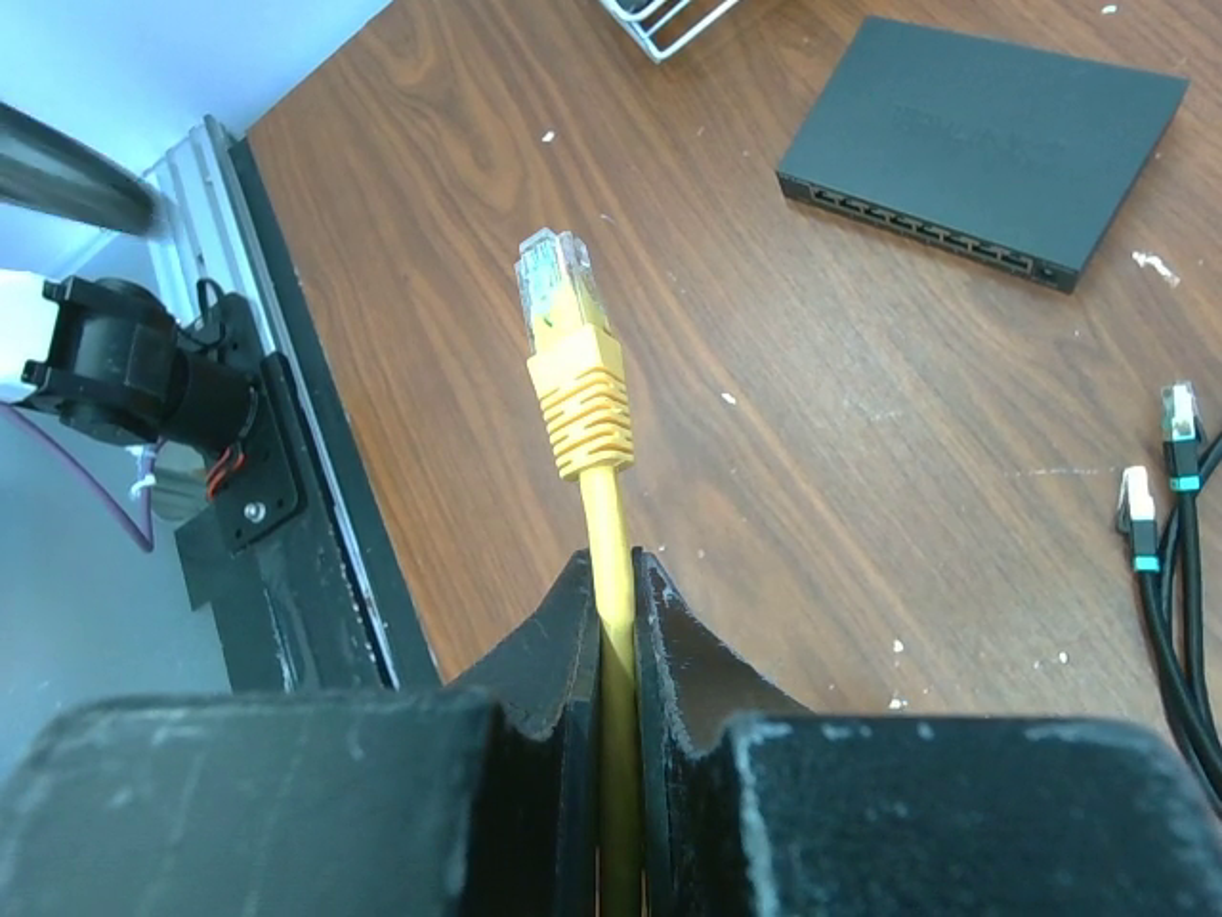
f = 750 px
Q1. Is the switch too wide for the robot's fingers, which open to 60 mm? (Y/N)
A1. Y

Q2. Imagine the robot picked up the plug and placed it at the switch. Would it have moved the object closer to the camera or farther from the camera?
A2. farther

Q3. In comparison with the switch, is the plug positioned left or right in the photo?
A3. left

